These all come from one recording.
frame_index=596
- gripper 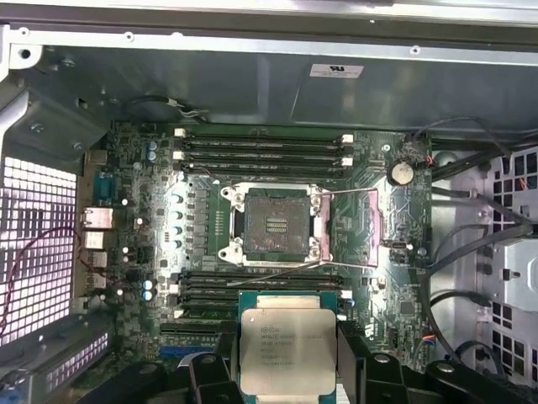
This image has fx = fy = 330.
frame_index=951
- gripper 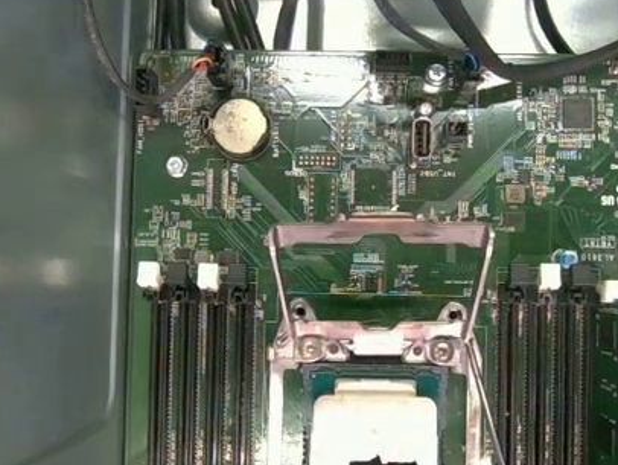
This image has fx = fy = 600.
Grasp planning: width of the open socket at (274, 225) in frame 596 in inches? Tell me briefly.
Around 3.4 in, I'd say.
